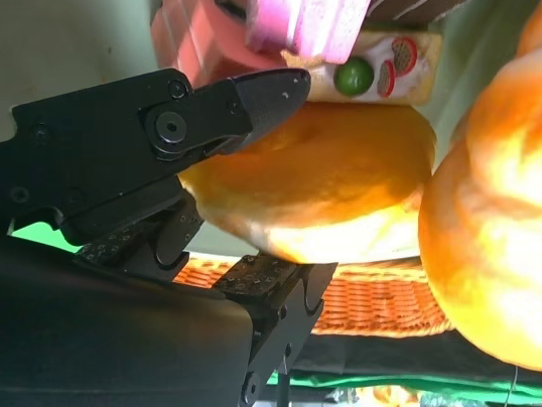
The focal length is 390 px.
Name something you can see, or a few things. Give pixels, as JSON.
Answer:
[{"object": "smaller roll", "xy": [314, 184]}]

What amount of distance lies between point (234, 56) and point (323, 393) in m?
1.08

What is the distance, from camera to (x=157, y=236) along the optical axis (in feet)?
0.37

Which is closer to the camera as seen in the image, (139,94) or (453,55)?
(139,94)

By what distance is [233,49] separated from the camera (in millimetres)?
122

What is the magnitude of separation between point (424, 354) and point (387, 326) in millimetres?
500

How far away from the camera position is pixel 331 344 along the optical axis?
808 mm

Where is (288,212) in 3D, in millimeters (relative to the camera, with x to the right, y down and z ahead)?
(5, 3, 113)

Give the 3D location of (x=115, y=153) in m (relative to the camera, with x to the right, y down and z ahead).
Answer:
(-0.030, -0.010, 0.075)

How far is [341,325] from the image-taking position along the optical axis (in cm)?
38.2

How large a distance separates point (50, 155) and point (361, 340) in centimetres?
83.1

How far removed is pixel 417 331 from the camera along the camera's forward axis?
1.249 ft

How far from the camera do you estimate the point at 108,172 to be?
7.4cm

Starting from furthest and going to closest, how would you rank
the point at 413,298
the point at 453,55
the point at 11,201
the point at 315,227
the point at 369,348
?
the point at 369,348 > the point at 413,298 > the point at 453,55 > the point at 315,227 > the point at 11,201

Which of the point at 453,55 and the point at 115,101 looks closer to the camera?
the point at 115,101

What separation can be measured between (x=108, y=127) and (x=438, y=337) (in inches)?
34.85

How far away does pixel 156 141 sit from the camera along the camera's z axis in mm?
78

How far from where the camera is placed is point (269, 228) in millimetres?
114
